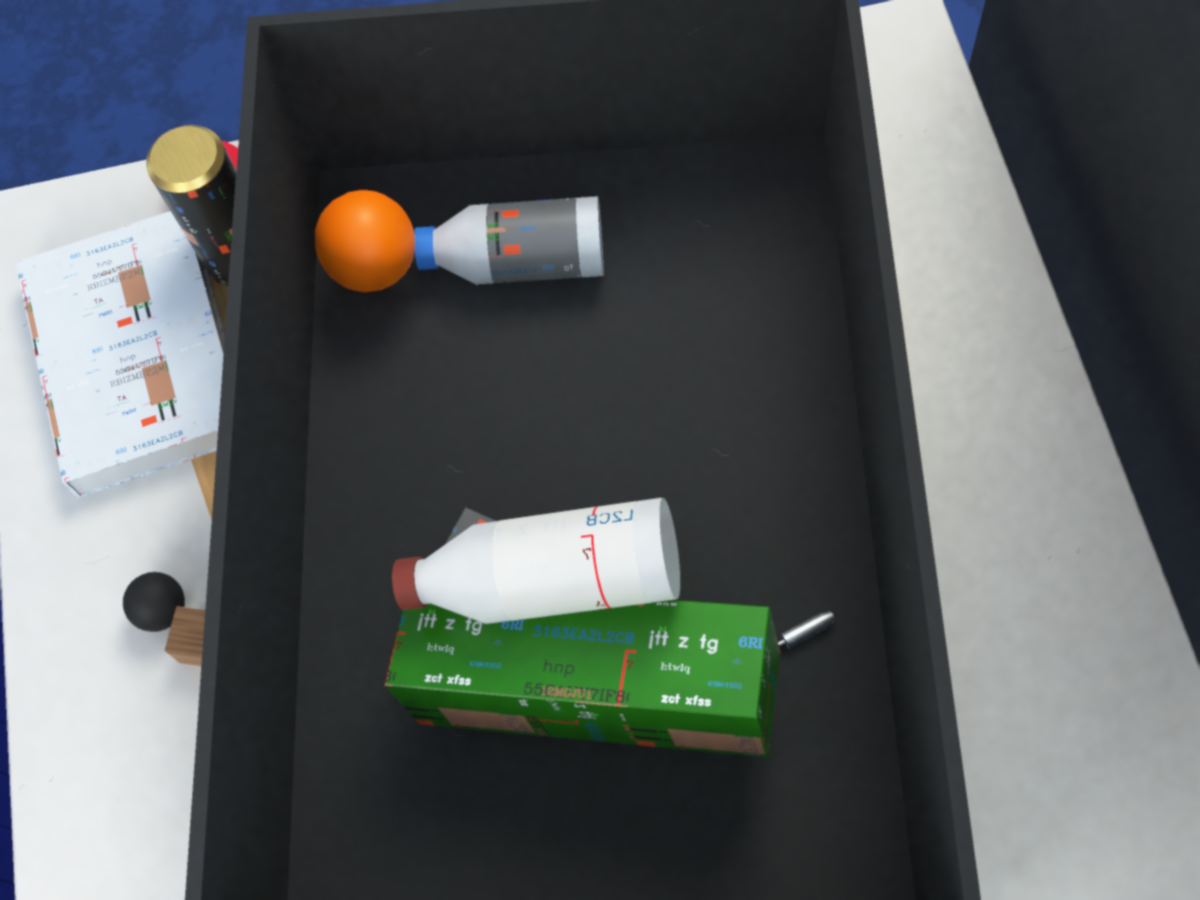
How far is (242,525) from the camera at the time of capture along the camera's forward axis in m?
0.87

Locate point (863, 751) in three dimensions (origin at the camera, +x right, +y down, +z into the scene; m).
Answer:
(0.165, 0.189, 0.927)

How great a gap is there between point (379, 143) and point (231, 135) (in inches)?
49.83

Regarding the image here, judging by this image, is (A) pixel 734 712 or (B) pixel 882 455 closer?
(A) pixel 734 712

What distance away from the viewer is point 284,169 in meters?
1.02

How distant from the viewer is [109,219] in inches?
44.38

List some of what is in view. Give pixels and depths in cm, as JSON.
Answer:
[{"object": "box", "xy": [597, 674], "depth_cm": 84.7}, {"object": "bottle", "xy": [549, 564], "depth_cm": 82.3}]

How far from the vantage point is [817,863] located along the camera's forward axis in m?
0.90

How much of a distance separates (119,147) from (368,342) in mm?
1395

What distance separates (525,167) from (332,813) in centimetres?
49.2

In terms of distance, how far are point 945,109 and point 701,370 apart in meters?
0.29

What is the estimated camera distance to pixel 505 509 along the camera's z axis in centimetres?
100.8

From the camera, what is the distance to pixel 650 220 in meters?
1.09

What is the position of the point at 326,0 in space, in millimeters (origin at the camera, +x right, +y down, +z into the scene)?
(-437, -718, 2366)

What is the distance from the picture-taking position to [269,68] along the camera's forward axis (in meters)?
0.99

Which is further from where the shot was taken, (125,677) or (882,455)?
(125,677)

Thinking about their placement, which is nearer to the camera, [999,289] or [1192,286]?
[1192,286]

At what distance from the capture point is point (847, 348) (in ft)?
3.41
